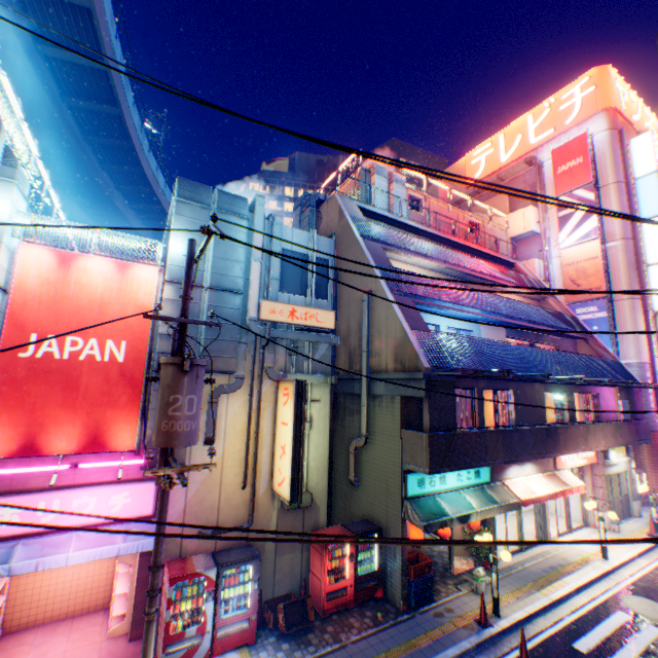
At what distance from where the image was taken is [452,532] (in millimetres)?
12555

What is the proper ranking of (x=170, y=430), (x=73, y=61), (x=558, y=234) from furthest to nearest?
(x=558, y=234) > (x=73, y=61) > (x=170, y=430)

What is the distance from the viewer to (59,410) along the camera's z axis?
7855mm

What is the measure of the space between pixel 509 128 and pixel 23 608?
147ft

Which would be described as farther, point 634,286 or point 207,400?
point 634,286

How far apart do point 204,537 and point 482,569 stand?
11905mm

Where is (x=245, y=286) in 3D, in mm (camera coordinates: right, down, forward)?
(-2726, -1388, 10703)

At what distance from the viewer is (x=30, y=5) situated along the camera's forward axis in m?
16.2

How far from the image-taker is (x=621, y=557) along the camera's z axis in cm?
1391

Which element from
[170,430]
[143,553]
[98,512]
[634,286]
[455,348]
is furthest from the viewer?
[634,286]

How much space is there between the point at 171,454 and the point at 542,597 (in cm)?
1297

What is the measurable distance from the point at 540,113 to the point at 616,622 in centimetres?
3648

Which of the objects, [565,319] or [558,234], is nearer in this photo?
[565,319]

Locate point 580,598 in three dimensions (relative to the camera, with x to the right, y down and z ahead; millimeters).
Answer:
(8667, 9305, 11344)

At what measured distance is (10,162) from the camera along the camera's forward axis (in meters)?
7.82

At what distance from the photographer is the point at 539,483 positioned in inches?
555

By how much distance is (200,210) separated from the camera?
32.8ft

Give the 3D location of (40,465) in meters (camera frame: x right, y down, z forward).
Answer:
(-7.13, 3.37, 8.13)

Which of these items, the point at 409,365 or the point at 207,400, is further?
the point at 409,365

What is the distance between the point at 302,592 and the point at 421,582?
3.78m

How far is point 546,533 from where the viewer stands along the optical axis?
14969 mm

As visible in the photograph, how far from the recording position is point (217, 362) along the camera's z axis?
9.63 meters

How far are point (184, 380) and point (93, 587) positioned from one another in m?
8.90
